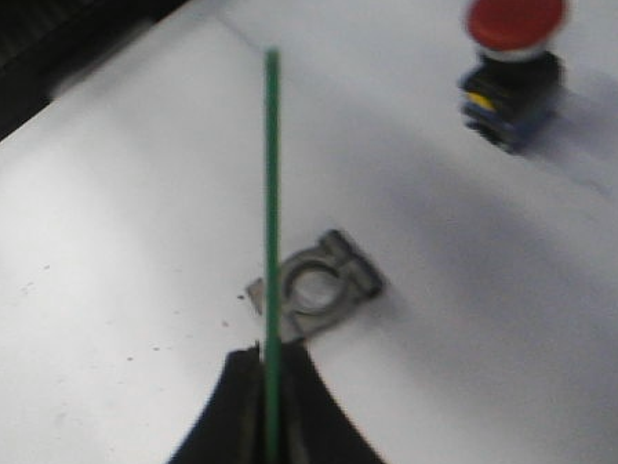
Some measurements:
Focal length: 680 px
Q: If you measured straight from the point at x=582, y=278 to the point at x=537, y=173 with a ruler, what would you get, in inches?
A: Around 2.2 in
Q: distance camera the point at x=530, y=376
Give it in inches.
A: Around 11.1 in
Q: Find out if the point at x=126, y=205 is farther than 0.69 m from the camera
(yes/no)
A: No
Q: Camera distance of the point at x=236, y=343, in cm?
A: Around 32.2 cm
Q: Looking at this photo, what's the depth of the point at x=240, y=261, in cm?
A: Around 34.3 cm
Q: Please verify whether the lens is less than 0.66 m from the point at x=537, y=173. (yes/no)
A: Yes
